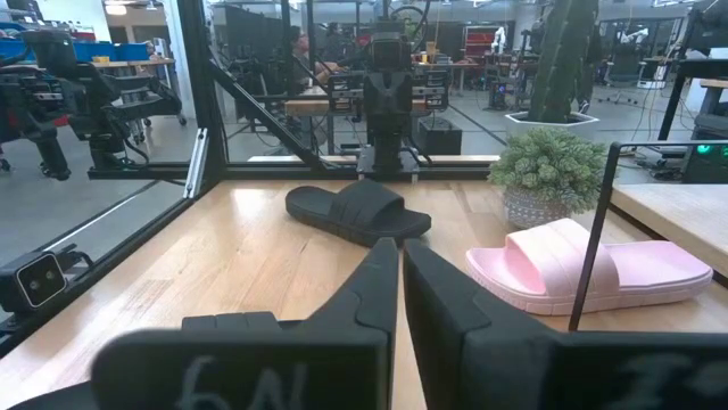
Operator: Are my finger tips less than 200 mm off from the black slide at x=362, y=214? Yes or no?
Robot: no
Operator: Are my finger tips less than 900 mm off from the pink slide at x=645, y=273? Yes or no?
Robot: yes
Operator: Are my finger tips less than 200 mm off from the textured footbed at x=398, y=223? Yes or no?
Robot: no
